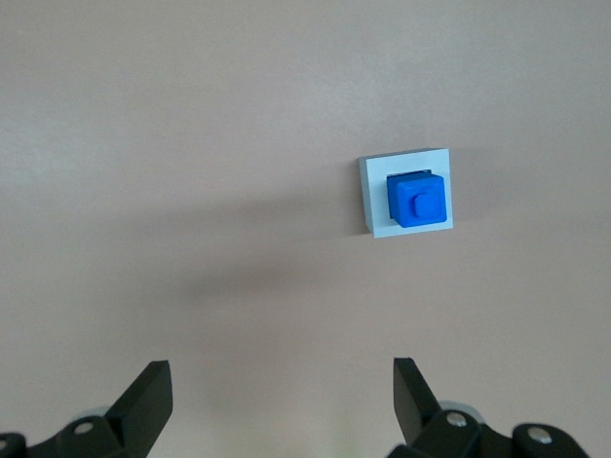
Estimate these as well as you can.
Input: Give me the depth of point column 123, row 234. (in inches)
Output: I'd estimate 20.4 in.
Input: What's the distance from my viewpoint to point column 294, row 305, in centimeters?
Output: 53.5 cm, roughly.
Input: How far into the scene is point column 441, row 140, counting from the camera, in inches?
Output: Close to 18.9 in.
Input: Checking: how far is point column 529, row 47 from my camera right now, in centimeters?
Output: I'd estimate 45.3 cm.
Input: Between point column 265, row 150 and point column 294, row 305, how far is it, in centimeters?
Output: roughly 21.9 cm
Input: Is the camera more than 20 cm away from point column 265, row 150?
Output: Yes
